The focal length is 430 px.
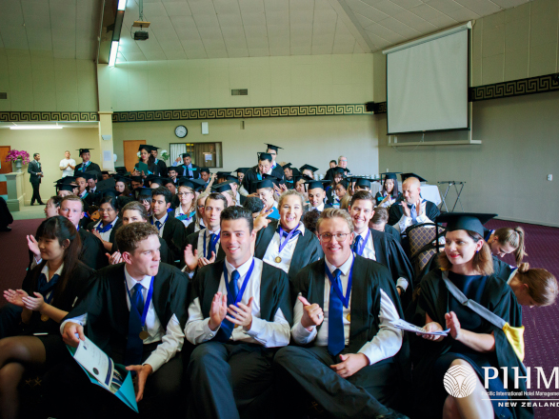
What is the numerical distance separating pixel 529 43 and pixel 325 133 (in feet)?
20.5

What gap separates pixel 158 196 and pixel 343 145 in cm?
1023

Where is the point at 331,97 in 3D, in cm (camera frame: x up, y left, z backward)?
(357, -167, -1380)

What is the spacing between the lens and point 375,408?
194 cm

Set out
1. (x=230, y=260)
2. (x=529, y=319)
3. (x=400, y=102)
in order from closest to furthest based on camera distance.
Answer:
1. (x=230, y=260)
2. (x=529, y=319)
3. (x=400, y=102)

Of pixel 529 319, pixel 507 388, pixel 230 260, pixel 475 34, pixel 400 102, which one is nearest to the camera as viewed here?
pixel 507 388

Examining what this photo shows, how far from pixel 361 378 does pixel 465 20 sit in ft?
35.1

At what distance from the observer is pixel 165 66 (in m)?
13.9

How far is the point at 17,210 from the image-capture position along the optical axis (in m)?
13.3

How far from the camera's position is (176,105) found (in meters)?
14.0

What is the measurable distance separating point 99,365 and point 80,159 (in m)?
15.1

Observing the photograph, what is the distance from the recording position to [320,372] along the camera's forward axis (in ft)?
6.78

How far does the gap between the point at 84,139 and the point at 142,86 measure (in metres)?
3.40

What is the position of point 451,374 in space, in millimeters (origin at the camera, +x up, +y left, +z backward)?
(-746, -777, -1962)

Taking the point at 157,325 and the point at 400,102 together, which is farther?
the point at 400,102

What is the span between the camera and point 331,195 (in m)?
8.25

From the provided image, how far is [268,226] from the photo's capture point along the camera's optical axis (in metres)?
3.75

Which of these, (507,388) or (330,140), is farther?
(330,140)

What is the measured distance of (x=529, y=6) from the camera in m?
9.11

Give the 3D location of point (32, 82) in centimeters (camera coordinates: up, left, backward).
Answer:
(403, 782, -1357)

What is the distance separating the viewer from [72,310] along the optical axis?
2.39 meters

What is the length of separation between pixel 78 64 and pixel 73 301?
13.3m

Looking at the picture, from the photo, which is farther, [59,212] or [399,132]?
[399,132]
